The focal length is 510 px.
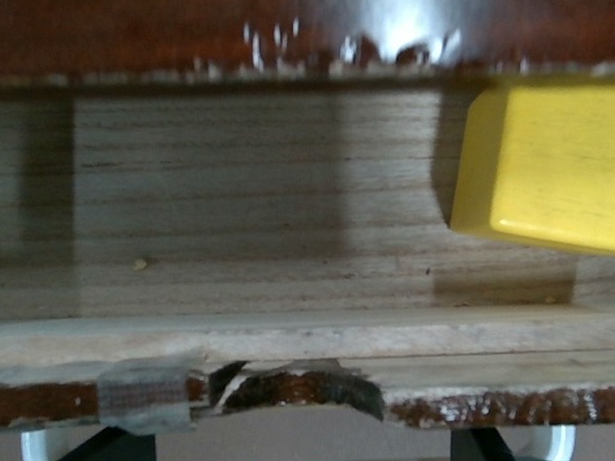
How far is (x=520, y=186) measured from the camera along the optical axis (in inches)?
5.30

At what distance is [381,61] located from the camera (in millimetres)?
99

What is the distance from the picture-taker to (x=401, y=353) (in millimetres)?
116

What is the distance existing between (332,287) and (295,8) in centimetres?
9.4

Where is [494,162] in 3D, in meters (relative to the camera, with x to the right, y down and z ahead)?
(0.052, -0.019, 0.139)

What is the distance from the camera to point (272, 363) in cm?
10.8

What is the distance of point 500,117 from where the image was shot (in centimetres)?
13.9

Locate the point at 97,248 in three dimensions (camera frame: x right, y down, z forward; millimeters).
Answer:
(-71, 6, 174)

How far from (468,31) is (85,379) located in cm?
10.4

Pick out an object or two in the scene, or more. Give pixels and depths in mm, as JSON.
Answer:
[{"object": "drawer", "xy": [239, 212], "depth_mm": 172}]

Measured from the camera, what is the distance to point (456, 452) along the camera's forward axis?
0.466ft

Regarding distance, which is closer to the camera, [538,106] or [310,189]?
[538,106]

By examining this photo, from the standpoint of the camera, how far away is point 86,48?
102 mm

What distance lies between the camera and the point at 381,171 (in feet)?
0.56

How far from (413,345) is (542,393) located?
29 millimetres

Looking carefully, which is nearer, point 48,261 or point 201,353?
point 201,353

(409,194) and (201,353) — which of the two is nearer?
(201,353)

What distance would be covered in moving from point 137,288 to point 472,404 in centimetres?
11.7
